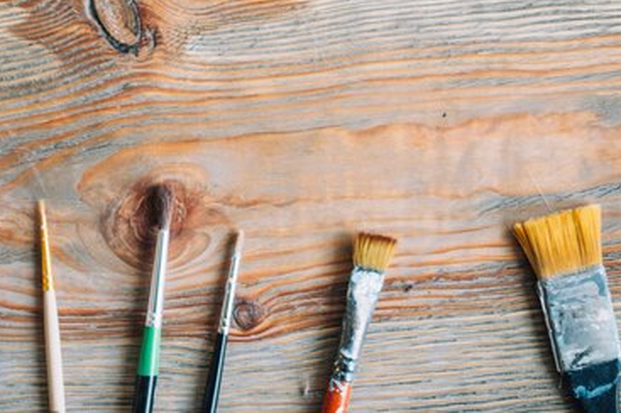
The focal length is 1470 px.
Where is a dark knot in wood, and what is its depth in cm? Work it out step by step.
Pixel: (148, 219)
Endpoints: (110, 246), (197, 192)
Apparent size = sqrt((197 - 110)**2 + (246 - 192)**2) = 102 px
Real size ~ 4.2 cm
Depth = focal length * real size / apparent size = 1470 * 4.2 / 102 = 60.5 cm
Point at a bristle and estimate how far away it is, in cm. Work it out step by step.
Pixel: (562, 241)
Endpoints: (523, 249), (601, 232)
Apparent size = sqrt((601 - 523)**2 + (249 - 232)**2) = 80 px
Real size ~ 3.2 cm
Depth = focal length * real size / apparent size = 1470 * 3.2 / 80 = 58.8 cm
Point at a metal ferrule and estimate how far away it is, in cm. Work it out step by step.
Pixel: (356, 320)
Endpoints: (340, 381), (368, 269)
Apparent size = sqrt((368 - 340)**2 + (381 - 269)**2) = 115 px
Real size ~ 4.6 cm
Depth = focal length * real size / apparent size = 1470 * 4.6 / 115 = 58.8 cm
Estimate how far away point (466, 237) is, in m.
0.606
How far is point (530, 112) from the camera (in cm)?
61.0
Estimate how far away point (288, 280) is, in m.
0.603
